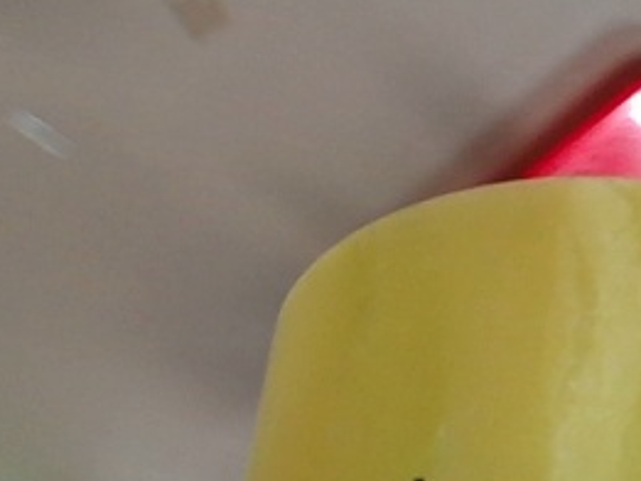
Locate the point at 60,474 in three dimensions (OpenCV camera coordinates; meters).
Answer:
(-0.201, 0.182, 0.741)

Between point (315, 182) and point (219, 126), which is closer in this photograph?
point (219, 126)

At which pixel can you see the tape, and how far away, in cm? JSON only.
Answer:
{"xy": [607, 415], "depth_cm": 10.7}

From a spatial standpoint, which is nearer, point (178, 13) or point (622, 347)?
point (622, 347)

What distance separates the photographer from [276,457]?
135 millimetres

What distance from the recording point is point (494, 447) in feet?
0.355

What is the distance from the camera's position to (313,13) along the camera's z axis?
537mm

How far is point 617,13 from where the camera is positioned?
23.79 inches

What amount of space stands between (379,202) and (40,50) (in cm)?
25.1

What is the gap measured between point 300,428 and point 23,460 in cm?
63.5

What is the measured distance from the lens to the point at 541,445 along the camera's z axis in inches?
4.20

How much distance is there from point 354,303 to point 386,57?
45.0 cm

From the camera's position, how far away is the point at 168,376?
70.3 cm

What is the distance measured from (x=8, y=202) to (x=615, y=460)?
0.503 m

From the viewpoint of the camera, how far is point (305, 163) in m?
0.607

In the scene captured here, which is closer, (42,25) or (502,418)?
(502,418)

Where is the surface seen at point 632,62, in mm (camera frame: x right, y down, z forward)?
(211, -121, 638)

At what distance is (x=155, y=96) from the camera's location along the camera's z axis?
0.541m
